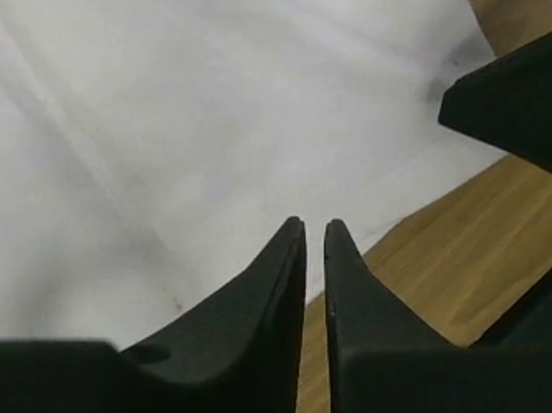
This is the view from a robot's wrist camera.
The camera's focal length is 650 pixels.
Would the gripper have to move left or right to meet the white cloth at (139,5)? left
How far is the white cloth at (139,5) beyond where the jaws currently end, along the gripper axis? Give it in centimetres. 6.3
